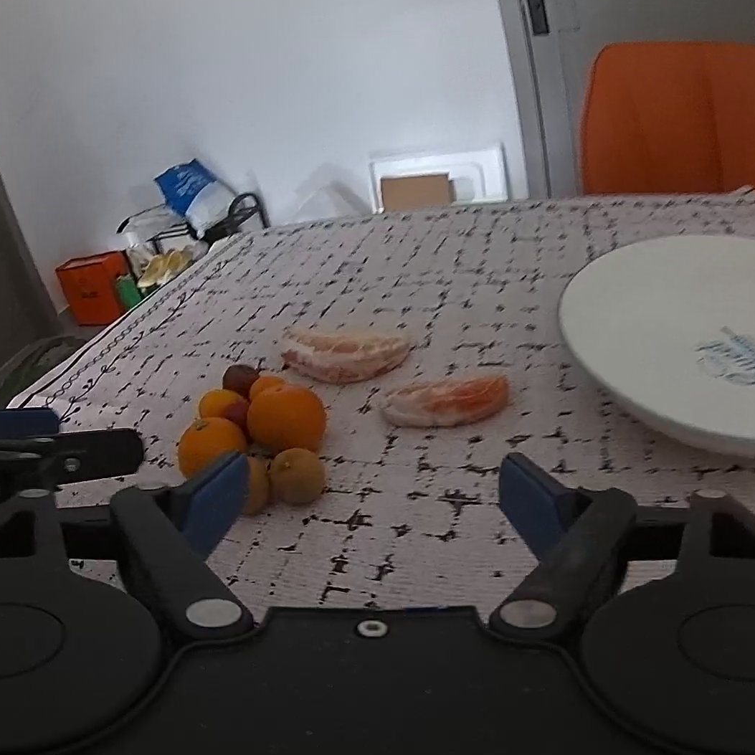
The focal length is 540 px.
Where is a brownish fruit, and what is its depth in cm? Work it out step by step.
Pixel: (295, 471)
Opposite edges: (269, 476), (325, 476)
Apparent size = 325 − 269 = 56 px
Actual size ≈ 2.6 cm
Depth = focal length × actual size / apparent size = 540 × 2.6 / 56 = 25.1 cm
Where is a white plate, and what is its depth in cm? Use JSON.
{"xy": [745, 348], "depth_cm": 25.2}
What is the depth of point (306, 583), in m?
0.202
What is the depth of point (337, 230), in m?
0.578
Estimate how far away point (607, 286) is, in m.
0.297
